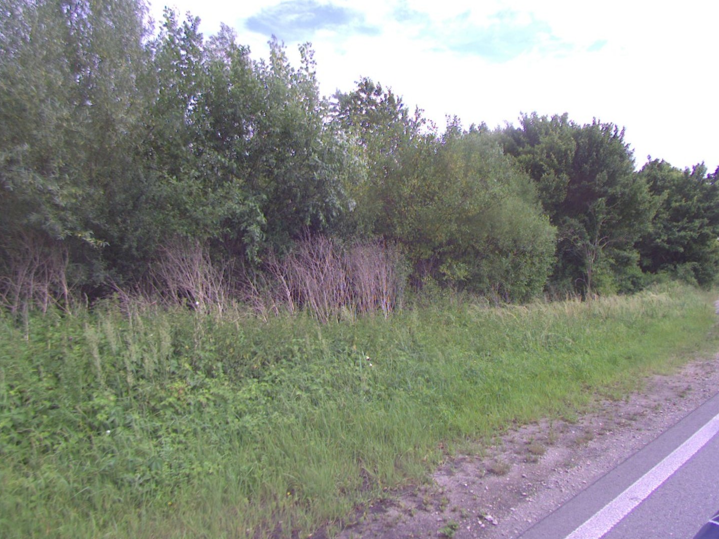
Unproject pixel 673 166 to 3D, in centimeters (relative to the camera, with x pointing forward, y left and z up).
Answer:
(4012, -2407, 767)

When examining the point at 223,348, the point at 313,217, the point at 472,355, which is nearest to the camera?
the point at 223,348

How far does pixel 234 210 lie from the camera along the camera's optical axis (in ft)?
30.7

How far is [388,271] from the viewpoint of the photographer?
11.0m

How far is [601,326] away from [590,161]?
15098mm

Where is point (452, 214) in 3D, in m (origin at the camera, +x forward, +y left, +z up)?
(12.91, -2.34, 1.36)

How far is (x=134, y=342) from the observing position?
4.37 meters

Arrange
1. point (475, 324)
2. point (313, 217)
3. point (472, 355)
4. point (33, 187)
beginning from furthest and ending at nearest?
1. point (313, 217)
2. point (475, 324)
3. point (472, 355)
4. point (33, 187)

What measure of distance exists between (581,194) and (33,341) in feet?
83.8

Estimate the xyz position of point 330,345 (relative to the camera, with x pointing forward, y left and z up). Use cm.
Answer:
(666, 40, -98)

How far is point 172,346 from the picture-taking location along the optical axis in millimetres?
4971

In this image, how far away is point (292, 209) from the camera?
39.2 ft

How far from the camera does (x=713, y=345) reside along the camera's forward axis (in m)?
10.3

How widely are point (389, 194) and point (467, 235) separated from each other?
2756 mm

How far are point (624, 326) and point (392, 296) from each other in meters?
5.76

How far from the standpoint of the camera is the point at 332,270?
9673mm

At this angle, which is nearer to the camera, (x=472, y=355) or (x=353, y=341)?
(x=353, y=341)

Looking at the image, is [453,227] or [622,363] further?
[453,227]

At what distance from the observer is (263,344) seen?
595cm

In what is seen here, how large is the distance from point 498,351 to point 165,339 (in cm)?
469

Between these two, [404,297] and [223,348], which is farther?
[404,297]

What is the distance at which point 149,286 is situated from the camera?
29.6 ft

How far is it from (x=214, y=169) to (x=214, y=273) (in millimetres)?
1984
